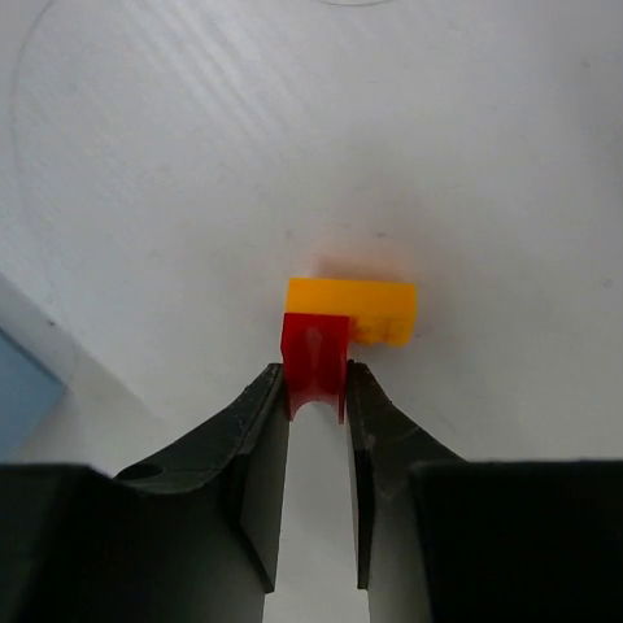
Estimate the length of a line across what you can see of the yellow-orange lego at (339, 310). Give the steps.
True span ≈ 3.1 cm
Opposite edges: (285, 308), (414, 315)
Span in pixels = sqrt((414 - 285)^2 + (315 - 308)^2) = 129 px
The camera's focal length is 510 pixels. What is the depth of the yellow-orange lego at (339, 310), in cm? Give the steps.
Depth = focal length * true span / span in pixels = 510 * 3.1 / 129 = 12.3 cm
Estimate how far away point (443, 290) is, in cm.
13.9
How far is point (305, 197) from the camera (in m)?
0.131
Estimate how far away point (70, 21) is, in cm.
11.8
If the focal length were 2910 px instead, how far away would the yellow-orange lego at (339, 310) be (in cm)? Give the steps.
Depth = focal length * true span / span in pixels = 2910 * 3.1 / 129 = 69.9 cm
